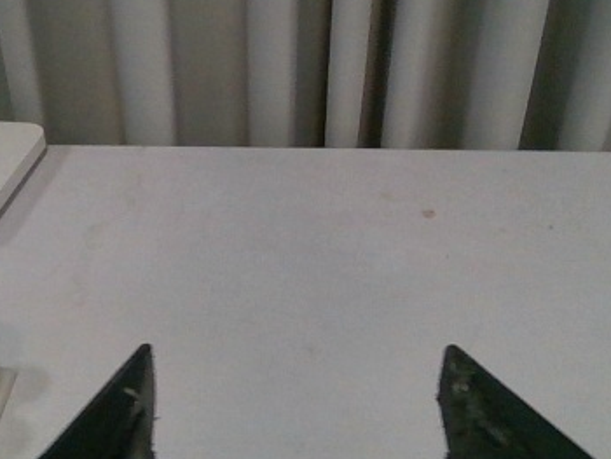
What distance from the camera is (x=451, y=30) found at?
1.784 feet

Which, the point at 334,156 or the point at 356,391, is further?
the point at 334,156

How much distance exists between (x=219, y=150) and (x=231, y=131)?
0.242ft

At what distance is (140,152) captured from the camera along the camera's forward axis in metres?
0.535

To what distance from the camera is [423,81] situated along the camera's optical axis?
54.7 centimetres

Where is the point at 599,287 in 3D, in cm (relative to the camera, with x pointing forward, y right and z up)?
(41.8, 16.7, -3.3)

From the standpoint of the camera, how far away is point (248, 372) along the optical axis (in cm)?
34.4

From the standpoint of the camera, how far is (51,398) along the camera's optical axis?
320mm

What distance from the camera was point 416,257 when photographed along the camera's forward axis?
43.4 cm

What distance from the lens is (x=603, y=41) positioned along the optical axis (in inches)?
20.58

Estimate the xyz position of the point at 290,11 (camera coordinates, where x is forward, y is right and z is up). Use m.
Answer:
(0.525, -0.012, 0.166)

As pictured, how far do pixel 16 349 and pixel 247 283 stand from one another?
0.131m

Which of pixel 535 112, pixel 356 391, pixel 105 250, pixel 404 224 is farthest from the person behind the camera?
pixel 535 112

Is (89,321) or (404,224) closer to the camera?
(89,321)

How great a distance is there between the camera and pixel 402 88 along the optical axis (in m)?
0.549

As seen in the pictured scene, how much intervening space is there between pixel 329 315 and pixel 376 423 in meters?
0.076

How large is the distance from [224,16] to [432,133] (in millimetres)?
195

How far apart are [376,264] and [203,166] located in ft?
0.546

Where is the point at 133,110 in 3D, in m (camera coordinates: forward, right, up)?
(0.572, -0.145, 0.100)

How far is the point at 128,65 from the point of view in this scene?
0.551 m

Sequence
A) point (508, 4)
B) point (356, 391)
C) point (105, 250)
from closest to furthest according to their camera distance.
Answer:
point (356, 391)
point (105, 250)
point (508, 4)

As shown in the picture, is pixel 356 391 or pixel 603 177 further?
pixel 603 177

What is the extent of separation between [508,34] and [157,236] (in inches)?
11.47
